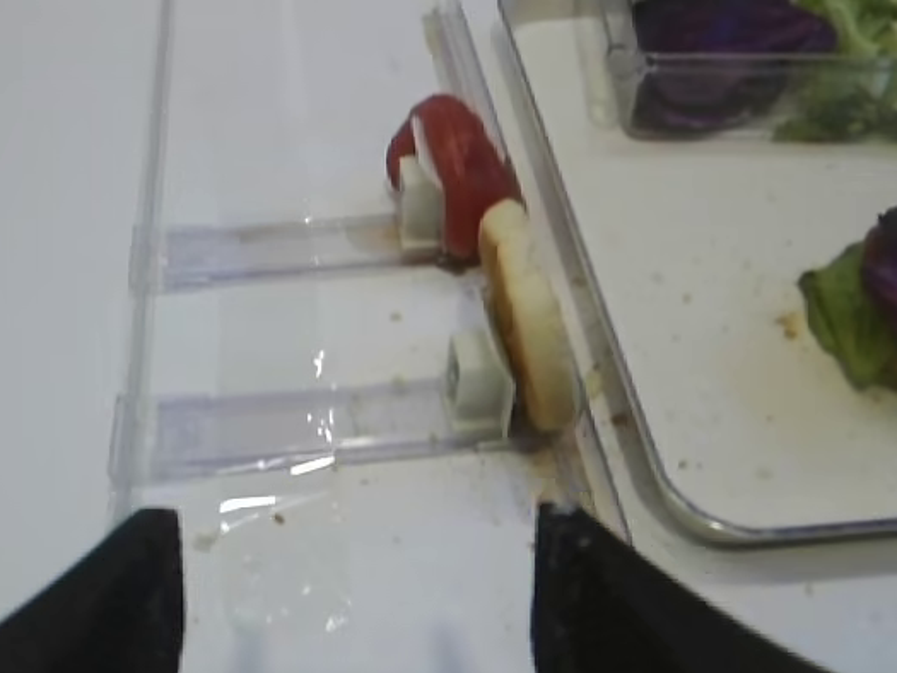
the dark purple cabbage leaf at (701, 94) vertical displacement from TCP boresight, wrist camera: Up 4.5cm.
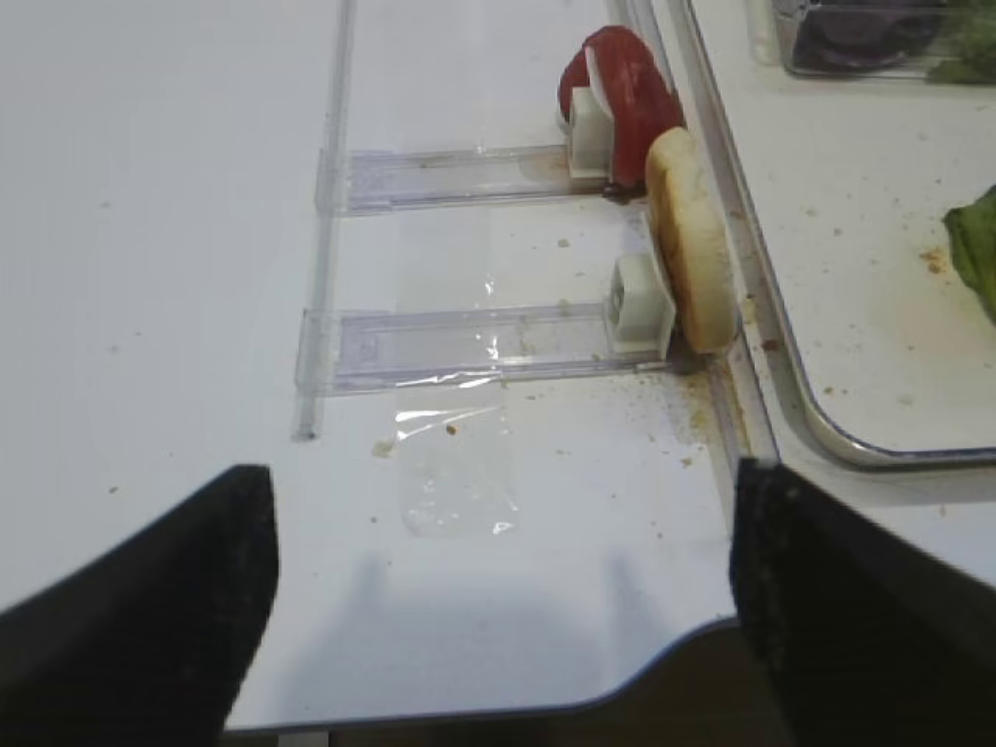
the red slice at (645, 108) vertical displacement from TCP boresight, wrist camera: Up 4.2cm.
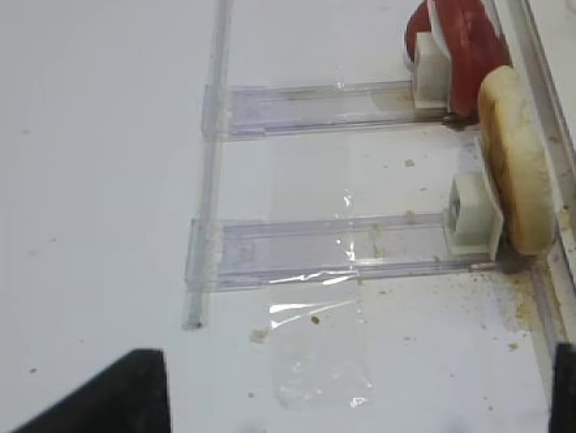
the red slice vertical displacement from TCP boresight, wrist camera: Up 4.1cm.
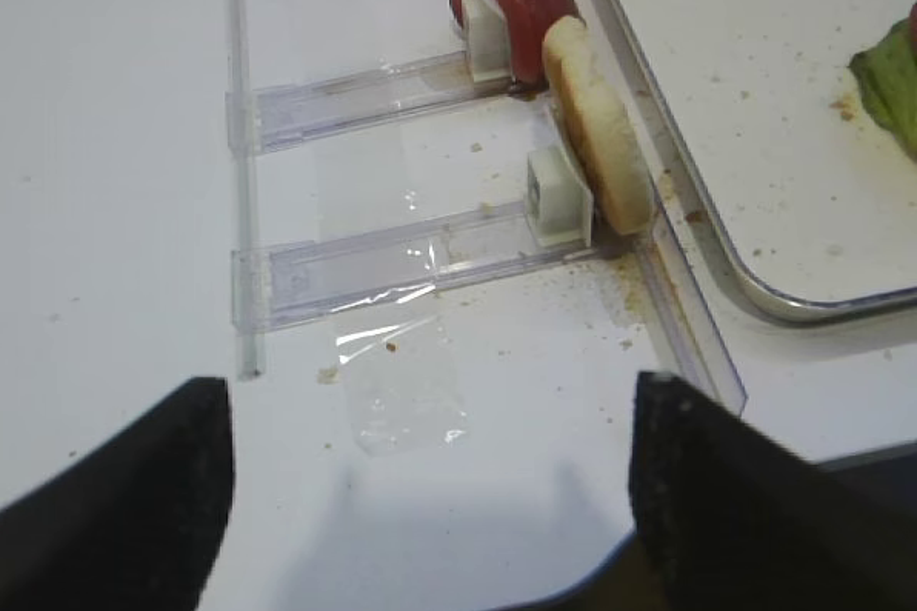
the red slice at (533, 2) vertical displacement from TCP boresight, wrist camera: Up 5.1cm.
